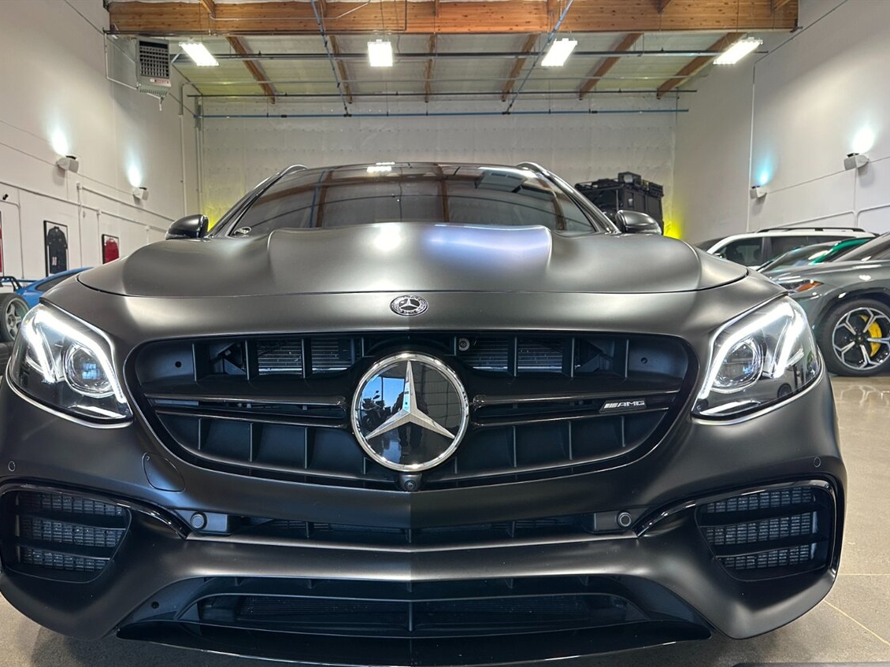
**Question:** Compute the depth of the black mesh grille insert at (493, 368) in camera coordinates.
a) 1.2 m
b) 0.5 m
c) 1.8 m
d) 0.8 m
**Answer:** c) 1.8 m

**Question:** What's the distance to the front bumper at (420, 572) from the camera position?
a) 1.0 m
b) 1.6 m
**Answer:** b) 1.6 m

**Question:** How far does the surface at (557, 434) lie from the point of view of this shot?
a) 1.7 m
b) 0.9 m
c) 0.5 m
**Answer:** a) 1.7 m

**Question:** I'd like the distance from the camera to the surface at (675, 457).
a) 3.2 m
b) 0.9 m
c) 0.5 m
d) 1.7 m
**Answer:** d) 1.7 m

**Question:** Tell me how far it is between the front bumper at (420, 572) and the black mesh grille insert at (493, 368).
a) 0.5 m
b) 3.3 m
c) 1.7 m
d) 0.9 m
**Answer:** a) 0.5 m

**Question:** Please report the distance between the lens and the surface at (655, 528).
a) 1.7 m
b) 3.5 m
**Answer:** a) 1.7 m

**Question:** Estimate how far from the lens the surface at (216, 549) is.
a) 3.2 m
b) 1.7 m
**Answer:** b) 1.7 m

